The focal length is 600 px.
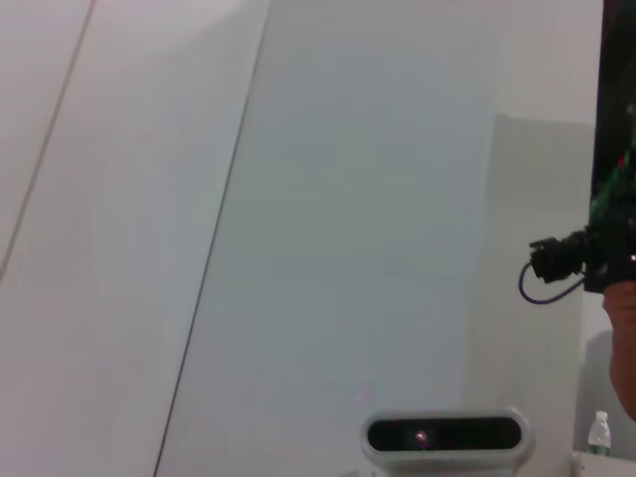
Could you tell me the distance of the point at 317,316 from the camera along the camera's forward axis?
85.8cm

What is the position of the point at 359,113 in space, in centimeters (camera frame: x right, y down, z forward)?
(7.5, -20.0, 94.8)

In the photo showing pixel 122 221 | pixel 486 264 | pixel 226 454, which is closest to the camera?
pixel 122 221

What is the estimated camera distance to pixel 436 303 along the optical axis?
0.858 meters

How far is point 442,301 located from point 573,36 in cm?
169.4

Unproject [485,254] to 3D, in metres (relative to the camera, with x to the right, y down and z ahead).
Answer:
(0.558, 0.043, 1.950)

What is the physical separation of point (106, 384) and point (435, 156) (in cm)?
56.5

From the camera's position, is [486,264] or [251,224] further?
[486,264]

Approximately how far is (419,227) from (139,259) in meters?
0.409

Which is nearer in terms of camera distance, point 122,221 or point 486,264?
point 122,221

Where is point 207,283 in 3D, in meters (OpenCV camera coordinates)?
(-0.151, 0.061, 0.876)

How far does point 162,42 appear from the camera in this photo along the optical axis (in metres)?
0.688

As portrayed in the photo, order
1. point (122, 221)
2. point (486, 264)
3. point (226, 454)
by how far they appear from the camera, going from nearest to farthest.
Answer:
1. point (122, 221)
2. point (226, 454)
3. point (486, 264)

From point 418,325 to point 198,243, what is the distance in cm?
32.9

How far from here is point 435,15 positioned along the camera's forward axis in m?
1.001

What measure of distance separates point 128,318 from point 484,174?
55.3 cm

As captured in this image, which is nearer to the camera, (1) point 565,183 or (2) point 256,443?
(2) point 256,443

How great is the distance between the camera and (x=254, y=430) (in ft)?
2.688

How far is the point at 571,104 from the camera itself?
2079 mm

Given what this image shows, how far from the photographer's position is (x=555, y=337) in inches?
73.35

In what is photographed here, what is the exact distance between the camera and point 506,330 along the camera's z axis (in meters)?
1.878

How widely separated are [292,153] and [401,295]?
0.273 meters

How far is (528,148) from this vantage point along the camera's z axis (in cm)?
204.4
